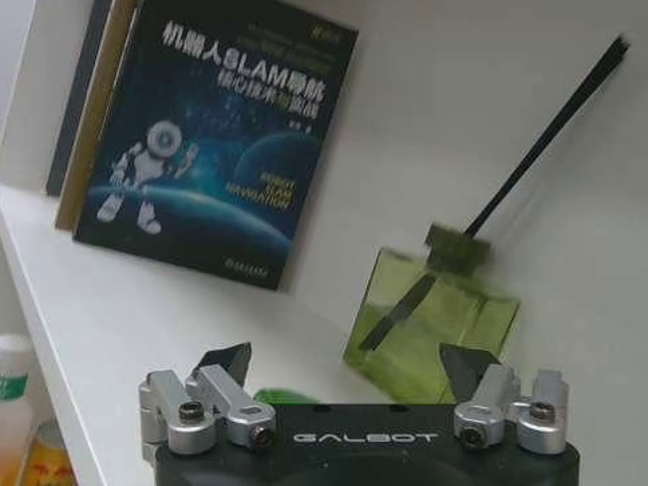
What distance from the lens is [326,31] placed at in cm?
46.1

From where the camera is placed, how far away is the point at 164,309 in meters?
0.362

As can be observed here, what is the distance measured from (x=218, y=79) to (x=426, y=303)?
0.269 m

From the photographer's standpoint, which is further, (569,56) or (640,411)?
(569,56)

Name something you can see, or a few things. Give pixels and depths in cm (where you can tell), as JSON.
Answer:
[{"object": "small green gadget", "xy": [288, 395]}, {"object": "green diffuser bottle", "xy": [434, 327], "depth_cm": 29.9}]

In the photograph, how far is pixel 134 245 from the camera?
1.443ft

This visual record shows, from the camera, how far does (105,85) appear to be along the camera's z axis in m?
0.449

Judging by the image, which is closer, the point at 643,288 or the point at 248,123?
the point at 643,288

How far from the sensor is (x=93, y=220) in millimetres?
424

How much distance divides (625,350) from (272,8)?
1.215ft

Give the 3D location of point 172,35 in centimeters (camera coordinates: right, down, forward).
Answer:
(-12.5, -17.0, 42.5)

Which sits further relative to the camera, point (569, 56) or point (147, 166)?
point (147, 166)

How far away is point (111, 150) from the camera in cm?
42.5

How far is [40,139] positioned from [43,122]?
1.8 centimetres

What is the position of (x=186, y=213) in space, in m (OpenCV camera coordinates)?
(-0.119, -0.026, 0.452)

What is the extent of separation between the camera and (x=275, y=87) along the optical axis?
0.463 meters

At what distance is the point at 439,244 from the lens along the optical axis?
305 millimetres

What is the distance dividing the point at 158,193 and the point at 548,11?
1.051 feet
